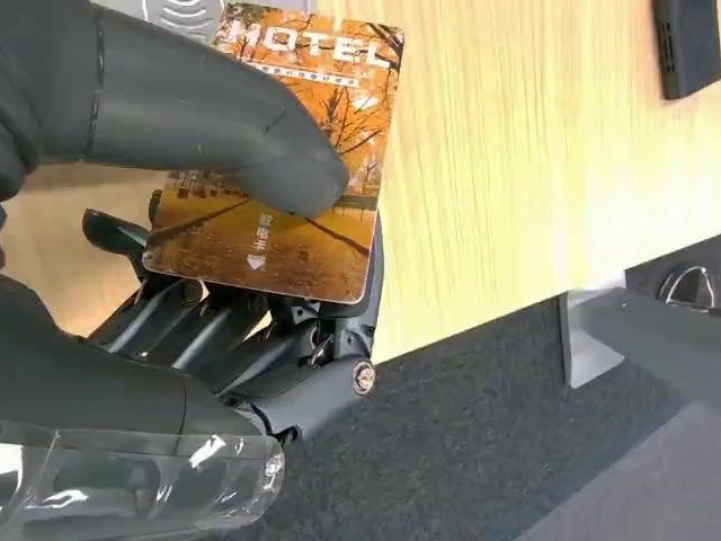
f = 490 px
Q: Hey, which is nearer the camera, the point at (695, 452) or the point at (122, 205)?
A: The point at (122, 205).
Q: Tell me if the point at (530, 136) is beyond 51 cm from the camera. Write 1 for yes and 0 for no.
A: 0
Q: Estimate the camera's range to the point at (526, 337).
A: 140.1 cm.
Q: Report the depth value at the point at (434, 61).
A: 24.6 cm.
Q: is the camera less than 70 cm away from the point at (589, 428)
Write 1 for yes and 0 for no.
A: 0
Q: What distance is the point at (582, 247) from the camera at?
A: 31.8 cm.
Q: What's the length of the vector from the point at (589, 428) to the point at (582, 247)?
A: 150.5 cm.
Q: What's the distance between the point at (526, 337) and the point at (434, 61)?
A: 126.7 cm.
